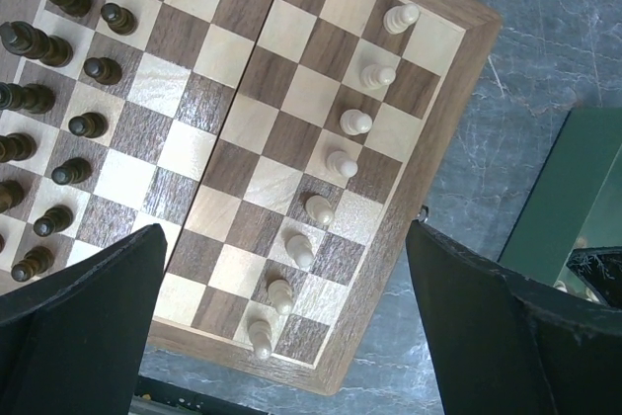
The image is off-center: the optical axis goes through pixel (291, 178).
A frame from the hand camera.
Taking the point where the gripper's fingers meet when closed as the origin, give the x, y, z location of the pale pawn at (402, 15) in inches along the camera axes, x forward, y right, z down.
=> (3.8, 2.6, -4.5)
